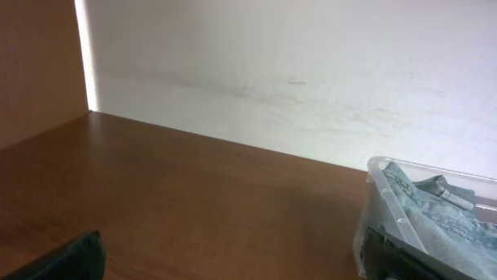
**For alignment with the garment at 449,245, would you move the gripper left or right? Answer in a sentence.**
To center on the garment at 449,245, the arm must translate right.

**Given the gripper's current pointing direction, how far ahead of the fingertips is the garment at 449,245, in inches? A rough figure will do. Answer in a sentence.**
Counting only the direction the gripper points, the garment at 449,245 is ahead of the jaw tips by 4 inches.

